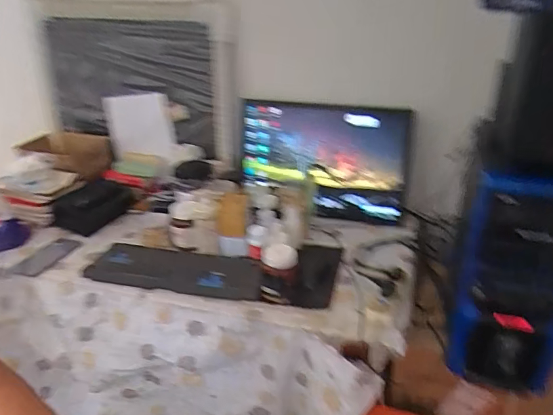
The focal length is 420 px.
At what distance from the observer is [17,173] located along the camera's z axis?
50.68 inches

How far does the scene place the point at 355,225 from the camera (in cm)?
129.0

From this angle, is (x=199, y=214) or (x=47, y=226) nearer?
(x=199, y=214)

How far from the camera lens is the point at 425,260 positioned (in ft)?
3.68

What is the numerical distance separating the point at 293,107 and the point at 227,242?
0.46 m

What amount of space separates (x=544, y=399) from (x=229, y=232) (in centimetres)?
81.2

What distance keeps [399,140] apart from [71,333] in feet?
3.18

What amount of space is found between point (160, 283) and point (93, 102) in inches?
30.22

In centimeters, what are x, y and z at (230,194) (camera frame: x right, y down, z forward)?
(-11.5, -3.2, 110.4)

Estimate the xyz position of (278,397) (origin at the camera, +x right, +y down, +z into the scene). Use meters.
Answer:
(0.006, 0.429, 0.957)

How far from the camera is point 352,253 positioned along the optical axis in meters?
1.09

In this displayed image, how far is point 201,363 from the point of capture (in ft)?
3.07

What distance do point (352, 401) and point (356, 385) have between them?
37 mm

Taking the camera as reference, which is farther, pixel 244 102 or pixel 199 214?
pixel 244 102

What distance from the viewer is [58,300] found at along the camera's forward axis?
40.75 inches

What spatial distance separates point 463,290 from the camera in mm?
715

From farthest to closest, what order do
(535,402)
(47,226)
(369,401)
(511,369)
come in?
(47,226) > (535,402) > (369,401) > (511,369)

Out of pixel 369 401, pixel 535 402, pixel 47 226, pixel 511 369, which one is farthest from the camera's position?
pixel 47 226

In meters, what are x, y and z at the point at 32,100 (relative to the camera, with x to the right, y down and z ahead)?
(-0.790, -0.350, 1.467)

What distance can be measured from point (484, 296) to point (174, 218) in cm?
76.2

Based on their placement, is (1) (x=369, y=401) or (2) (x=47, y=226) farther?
(2) (x=47, y=226)

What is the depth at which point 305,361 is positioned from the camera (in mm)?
903

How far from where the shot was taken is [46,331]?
3.480ft
